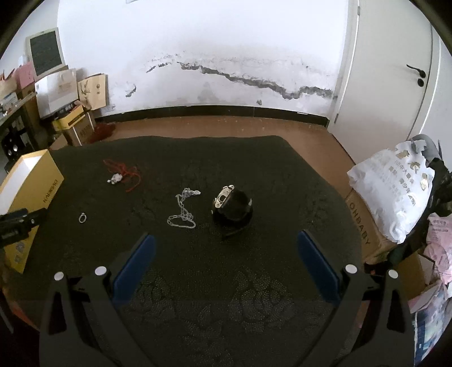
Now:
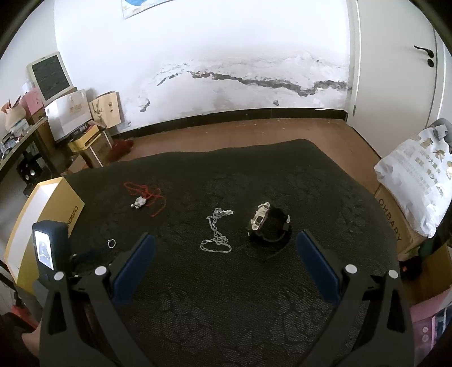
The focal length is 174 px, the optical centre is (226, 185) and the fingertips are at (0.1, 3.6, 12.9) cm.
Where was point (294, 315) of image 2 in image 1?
[252, 293]
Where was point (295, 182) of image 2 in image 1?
[263, 173]
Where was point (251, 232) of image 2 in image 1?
[214, 211]
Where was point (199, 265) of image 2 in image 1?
[164, 238]
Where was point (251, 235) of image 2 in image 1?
[215, 213]
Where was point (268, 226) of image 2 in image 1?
[232, 207]
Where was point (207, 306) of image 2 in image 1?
[170, 277]
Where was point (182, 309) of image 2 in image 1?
[146, 279]
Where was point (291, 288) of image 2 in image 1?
[249, 266]
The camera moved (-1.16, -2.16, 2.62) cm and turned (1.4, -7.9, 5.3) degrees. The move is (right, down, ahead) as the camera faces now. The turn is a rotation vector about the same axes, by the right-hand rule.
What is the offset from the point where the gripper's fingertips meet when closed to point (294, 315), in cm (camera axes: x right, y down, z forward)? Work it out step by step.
In image 1: (252, 293)
Lens distortion: too large to triangulate
Estimated depth ≈ 16.7 cm
Right of the camera ≈ 8.9 cm
Down from the camera ≈ 17.1 cm
From the fingertips = (right, down, depth) - fingertips = (8.9, 17.1, 16.7) - (0.1, 3.6, 12.9) = (8.8, 13.5, 3.8) cm
Between the fingers? no
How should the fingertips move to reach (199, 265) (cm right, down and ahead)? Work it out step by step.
In image 1: (164, 238)
Lens distortion: too large to triangulate
Estimated depth ≈ 23.9 cm
Right of the camera ≈ -4.2 cm
Down from the camera ≈ 12.1 cm
From the fingertips = (right, down, depth) - fingertips = (-4.2, 12.1, 23.9) - (0.1, 3.6, 12.9) = (-4.3, 8.5, 11.0) cm
Between the fingers? no
